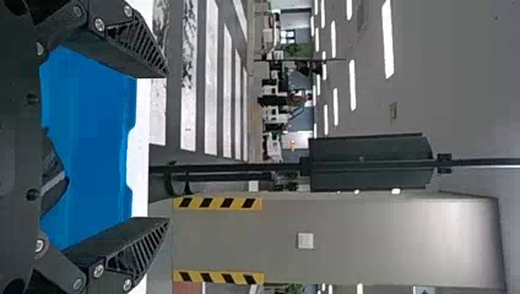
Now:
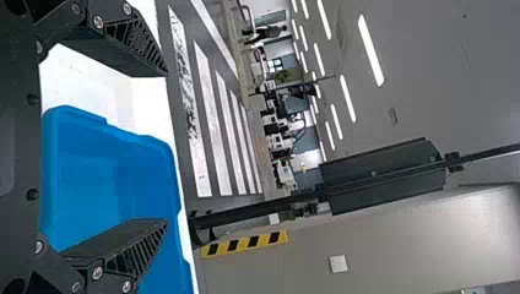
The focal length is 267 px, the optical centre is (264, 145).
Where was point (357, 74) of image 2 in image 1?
[368, 61]
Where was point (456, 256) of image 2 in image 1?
[420, 255]
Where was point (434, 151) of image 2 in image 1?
[428, 149]
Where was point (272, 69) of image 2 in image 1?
[284, 40]
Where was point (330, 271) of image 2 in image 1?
[295, 246]
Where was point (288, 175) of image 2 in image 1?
[276, 150]
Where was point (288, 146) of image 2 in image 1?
[283, 121]
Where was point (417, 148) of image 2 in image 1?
[412, 142]
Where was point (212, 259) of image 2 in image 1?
[183, 211]
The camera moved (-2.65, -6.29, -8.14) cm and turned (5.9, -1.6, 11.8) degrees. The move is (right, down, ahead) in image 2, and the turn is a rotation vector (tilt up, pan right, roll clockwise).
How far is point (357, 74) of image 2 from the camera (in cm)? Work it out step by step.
Match in image 1: (368, 61)
Lens distortion: small
Without the rotation = (368, 61) rotated by (-5.9, 1.6, -11.8) degrees = (357, 70)
Disparity in y = 70 - 74 = -4 px, too small to triangulate
Depth ≈ 568.9 cm
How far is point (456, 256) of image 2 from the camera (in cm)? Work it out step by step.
Match in image 1: (420, 255)
Lens distortion: small
Without the rotation = (420, 255) rotated by (-5.9, 1.6, -11.8) degrees = (461, 253)
Disparity in x = 461 - 456 = 5 px, too small to triangulate
Depth ≈ 207.6 cm
